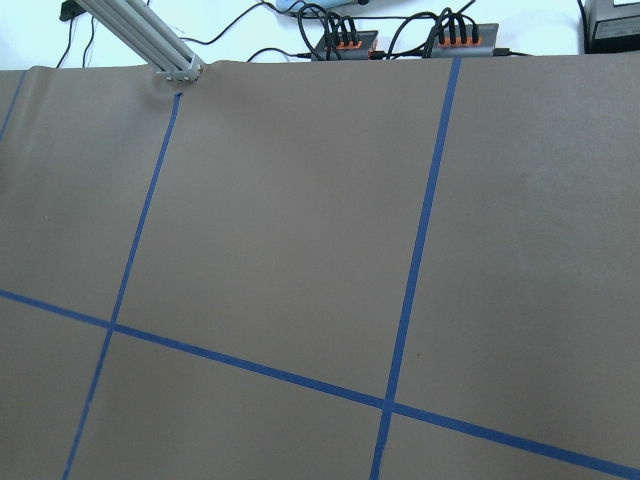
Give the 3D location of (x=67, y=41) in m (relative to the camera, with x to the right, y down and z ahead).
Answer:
(-0.562, -0.438, 1.022)

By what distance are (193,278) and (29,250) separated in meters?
0.33

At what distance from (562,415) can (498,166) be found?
0.823ft

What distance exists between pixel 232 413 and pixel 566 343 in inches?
14.29

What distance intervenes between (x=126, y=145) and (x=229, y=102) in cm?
18.7

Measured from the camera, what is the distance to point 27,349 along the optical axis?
2.238 feet

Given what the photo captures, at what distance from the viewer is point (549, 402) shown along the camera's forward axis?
0.42 m

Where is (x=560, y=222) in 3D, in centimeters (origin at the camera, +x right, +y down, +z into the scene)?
(23.8, -1.6, 45.6)

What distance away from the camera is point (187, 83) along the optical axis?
0.69 metres

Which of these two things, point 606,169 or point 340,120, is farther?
point 340,120

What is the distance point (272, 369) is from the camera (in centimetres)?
53.0

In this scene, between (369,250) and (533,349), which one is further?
(369,250)

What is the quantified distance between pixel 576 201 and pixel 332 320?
11.00 inches

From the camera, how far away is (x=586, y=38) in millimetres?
578

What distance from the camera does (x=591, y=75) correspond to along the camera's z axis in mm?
479

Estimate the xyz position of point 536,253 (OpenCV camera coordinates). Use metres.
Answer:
(0.214, 0.015, 0.457)

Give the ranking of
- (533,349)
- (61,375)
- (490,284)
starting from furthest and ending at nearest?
(61,375)
(490,284)
(533,349)

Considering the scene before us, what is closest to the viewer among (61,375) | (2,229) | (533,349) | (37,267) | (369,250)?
(533,349)

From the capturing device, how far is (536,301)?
447 millimetres

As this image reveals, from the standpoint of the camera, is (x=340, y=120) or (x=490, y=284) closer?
(x=490, y=284)

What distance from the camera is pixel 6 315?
2.353ft

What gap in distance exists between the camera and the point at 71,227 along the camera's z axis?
2.340 feet

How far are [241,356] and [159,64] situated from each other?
433mm
